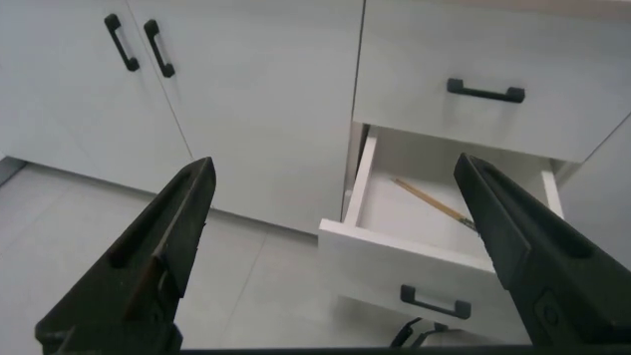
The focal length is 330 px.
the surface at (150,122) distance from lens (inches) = 28.5
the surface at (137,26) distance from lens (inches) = 21.7
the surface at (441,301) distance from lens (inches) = 19.3
